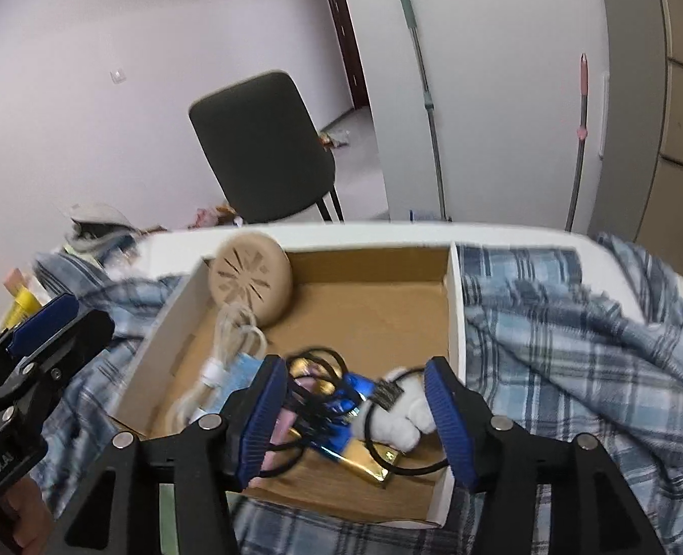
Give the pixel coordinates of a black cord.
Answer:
[321, 400]

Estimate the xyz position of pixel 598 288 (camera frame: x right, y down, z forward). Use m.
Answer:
(0.229, 0.009, 0.208)

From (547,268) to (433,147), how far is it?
1.07 m

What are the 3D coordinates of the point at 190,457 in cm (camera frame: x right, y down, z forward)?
(-3.6, 4.3, 5.9)

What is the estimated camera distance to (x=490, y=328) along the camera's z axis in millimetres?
205

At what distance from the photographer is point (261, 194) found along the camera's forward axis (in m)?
1.05

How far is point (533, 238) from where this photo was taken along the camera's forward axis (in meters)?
0.27

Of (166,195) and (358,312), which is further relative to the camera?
(166,195)

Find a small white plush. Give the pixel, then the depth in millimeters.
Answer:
(402,417), 136 millimeters

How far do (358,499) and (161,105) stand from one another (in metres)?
2.11

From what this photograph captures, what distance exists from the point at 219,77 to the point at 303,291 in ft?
7.56

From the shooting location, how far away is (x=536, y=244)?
0.27m

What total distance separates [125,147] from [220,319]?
1.75m

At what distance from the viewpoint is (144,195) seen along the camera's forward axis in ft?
5.02

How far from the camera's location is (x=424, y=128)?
1102 millimetres

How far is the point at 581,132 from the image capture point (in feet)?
1.88

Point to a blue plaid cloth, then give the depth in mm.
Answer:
(581,349), 152 mm

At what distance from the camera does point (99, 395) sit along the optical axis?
0.736 feet

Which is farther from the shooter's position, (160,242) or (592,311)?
(160,242)

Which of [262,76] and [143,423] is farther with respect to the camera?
[262,76]
